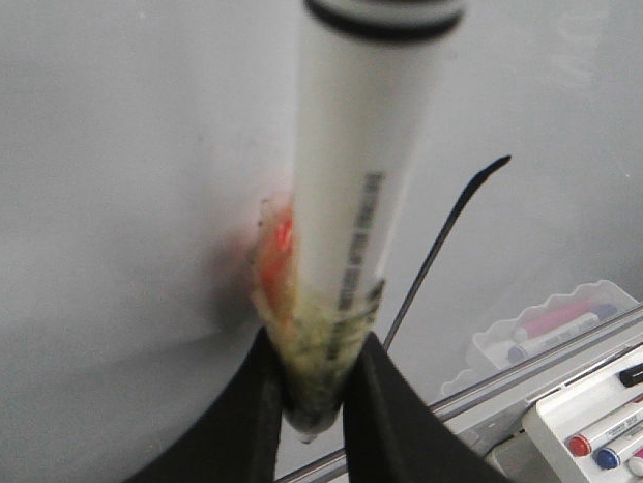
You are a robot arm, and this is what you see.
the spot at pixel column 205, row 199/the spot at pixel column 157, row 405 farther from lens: the spot at pixel column 157, row 405
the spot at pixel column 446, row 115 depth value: 4.1 inches
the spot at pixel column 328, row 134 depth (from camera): 3.2 inches
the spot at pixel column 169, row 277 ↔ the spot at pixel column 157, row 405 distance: 1.6 inches
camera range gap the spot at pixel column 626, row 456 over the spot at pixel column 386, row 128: 13.6 inches
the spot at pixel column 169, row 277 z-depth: 4.0 inches
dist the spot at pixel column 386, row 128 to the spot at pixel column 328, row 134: 0.4 inches
